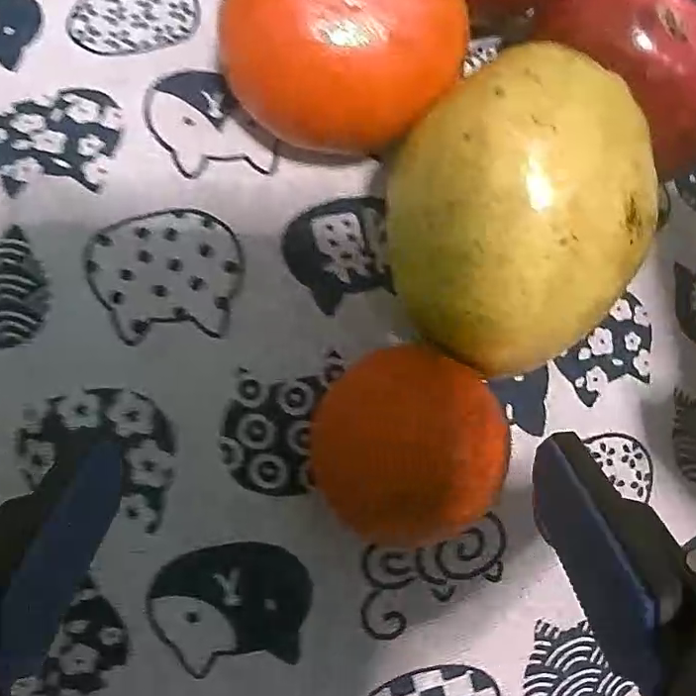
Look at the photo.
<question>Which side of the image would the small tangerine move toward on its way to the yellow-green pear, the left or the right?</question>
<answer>right</answer>
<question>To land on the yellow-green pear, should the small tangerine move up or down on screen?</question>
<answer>up</answer>
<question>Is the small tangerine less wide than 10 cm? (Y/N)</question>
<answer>Y</answer>
